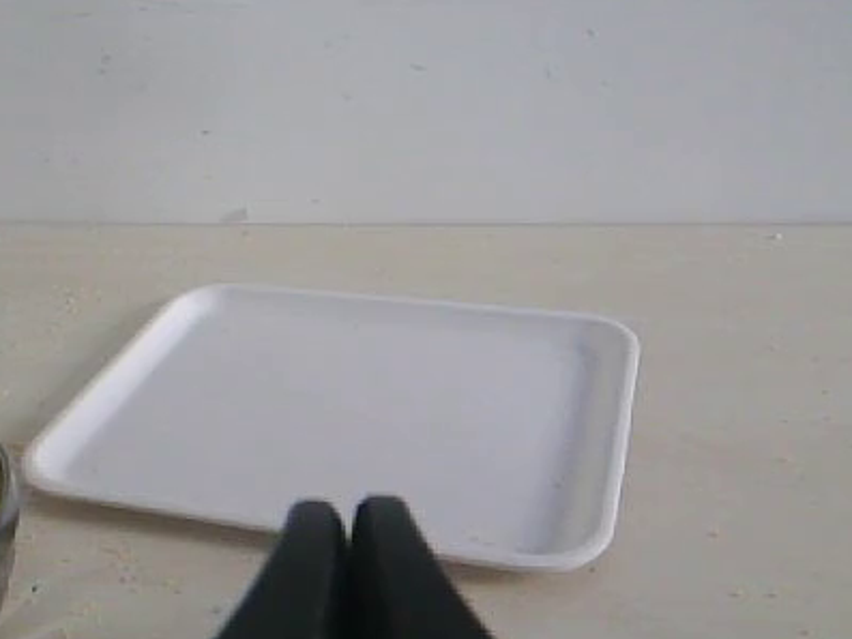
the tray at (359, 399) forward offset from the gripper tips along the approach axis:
0.366m
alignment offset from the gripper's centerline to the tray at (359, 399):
0.007m right, 0.158m down
